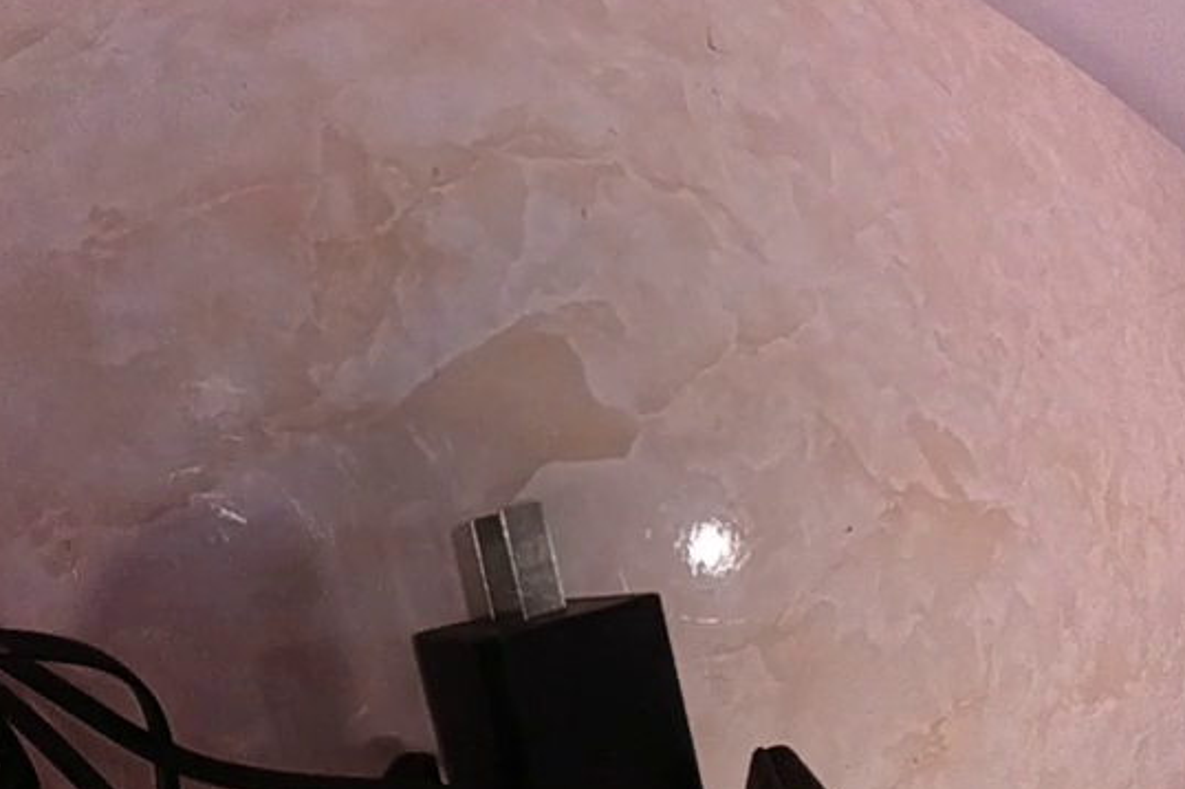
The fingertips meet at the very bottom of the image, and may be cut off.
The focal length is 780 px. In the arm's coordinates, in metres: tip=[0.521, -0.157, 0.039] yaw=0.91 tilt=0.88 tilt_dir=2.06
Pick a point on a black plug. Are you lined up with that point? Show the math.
Black plug: pixel (560, 717)
Where the gripper would land if it went straight down: (593, 783)
Gap right in the picture: about -0.009 m
Gap up in the picture: about 0.010 m
Picture right, in the arm's axes = (cos(yaw), sin(yaw)) = (cos(0.91), sin(0.91)) = (0.614, 0.790)
Picture up, in the arm's axes = (-sin(yaw), cos(yaw)) = (-0.790, 0.614)
Move = gap right * picture right + gap up * picture up = -0.009 * (0.614, 0.790) + 0.010 * (-0.790, 0.614) = (-0.013, -0.001) m
Goal = tip + move = (0.521, -0.157) + (-0.013, -0.001) = (0.508, -0.158) m
Distance to move = sqrt((-0.013)^2 + (-0.001)^2) = 0.013 m
Lined up (within 0.02 m)? 0.013 < 0.02, so yes
